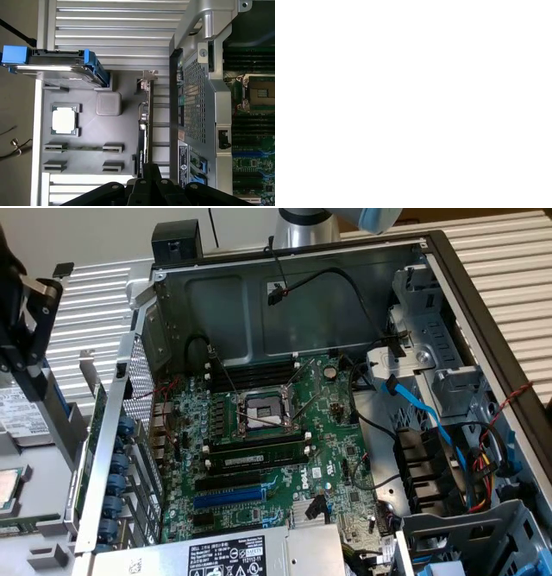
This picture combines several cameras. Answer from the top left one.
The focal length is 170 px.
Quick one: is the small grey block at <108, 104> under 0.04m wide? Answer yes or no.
Yes.
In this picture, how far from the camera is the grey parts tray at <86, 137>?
I'd estimate 33.2cm.
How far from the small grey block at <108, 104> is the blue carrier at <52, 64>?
They're about 7.8cm apart.
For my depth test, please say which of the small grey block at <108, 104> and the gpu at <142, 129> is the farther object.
The gpu lies farther out.
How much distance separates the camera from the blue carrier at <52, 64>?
It's roughly 19.0cm from the lens.
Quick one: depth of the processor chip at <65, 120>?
I'd estimate 32.0cm.
